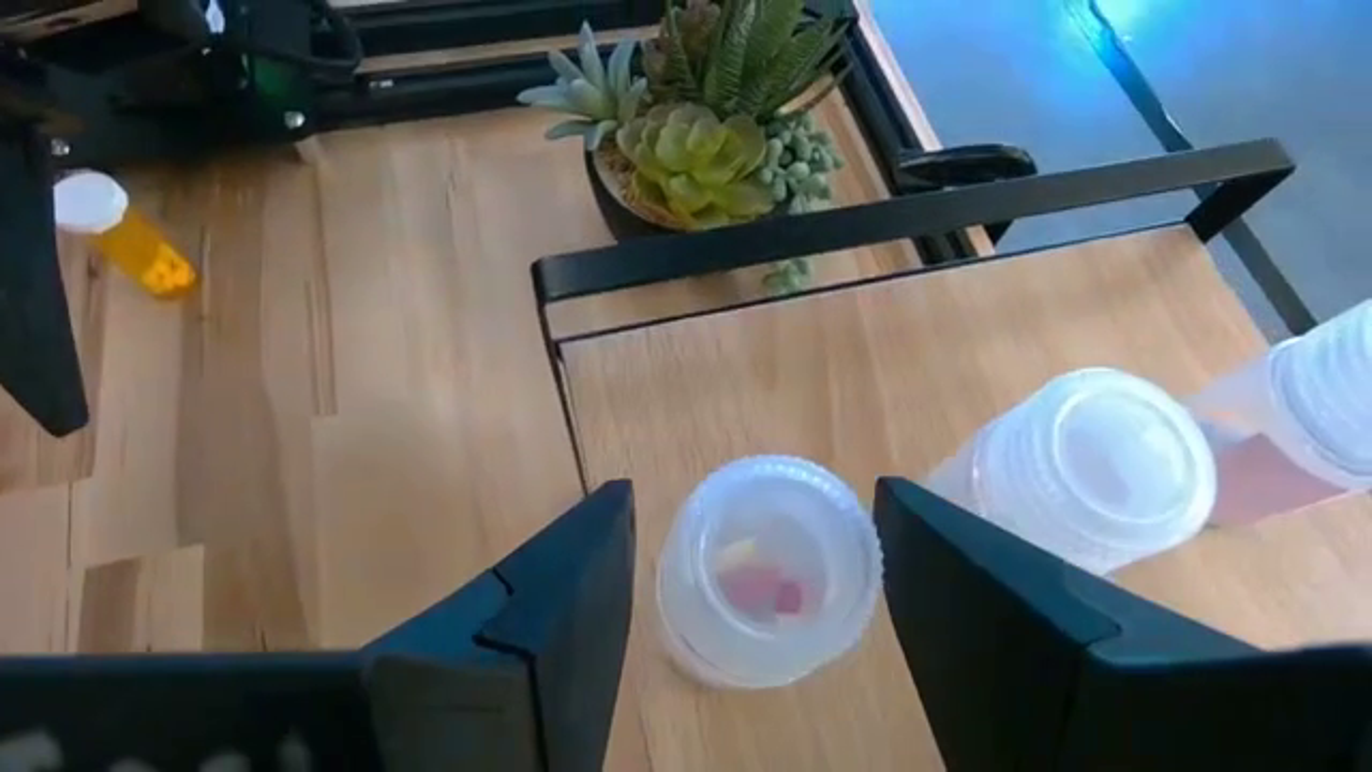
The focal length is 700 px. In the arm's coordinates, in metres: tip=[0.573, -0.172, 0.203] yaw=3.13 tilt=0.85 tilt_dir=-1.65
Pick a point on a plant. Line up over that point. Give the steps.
Plant: pixel (719, 108)
Where the gripper would land: (767, 504)
Error right in the image ~ 0.007 m, after correcting for the viewing angle (in raw pixels, the point is left of the landing spot)
Error up in the image ~ 0.215 m
Image right, in the arm's axes = (cos(yaw), sin(yaw)) = (cos(3.13), sin(3.13)) = (-1.000, 0.012)
Image up, in the arm's axes = (-sin(yaw), cos(yaw)) = (-0.012, -1.000)
Move = error right * image right + error up * image up = 0.007 * (-1.000, 0.012) + 0.215 * (-0.012, -1.000) = (-0.010, -0.215) m
New position = tip + move = (0.573, -0.172) + (-0.010, -0.215) = (0.563, -0.387) m
Length of the move = sqrt((-0.010)**2 + (-0.215)**2) = 0.215 m
Lined up to begin with (within 0.02 m)? 0.215 >= 0.02, so no
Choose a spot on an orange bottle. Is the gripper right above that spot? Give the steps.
Orange bottle: pixel (131, 243)
Where the gripper would land: (767, 504)
Error right in the image ~ -0.249 m
Error up in the image ~ 0.162 m
Image right, in the arm's axes = (cos(yaw), sin(yaw)) = (cos(3.13), sin(3.13)) = (-1.000, 0.012)
Image up, in the arm's axes = (-sin(yaw), cos(yaw)) = (-0.012, -1.000)
Move = error right * image right + error up * image up = -0.249 * (-1.000, 0.012) + 0.162 * (-0.012, -1.000) = (0.247, -0.165) m
New position = tip + move = (0.573, -0.172) + (0.247, -0.165) = (0.820, -0.337) m
Length of the move = sqrt(0.247**2 + (-0.165)**2) = 0.297 m
Lined up (within 0.02 m)? 0.297 >= 0.02, so no
